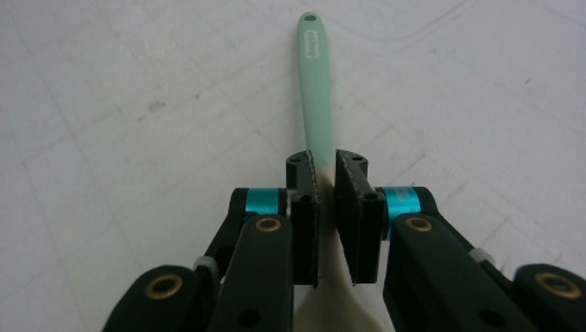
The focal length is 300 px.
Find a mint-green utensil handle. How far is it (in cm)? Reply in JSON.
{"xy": [315, 83], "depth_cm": 14.4}
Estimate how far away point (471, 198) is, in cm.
11.8
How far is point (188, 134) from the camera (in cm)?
13.9
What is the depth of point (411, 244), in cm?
6.2
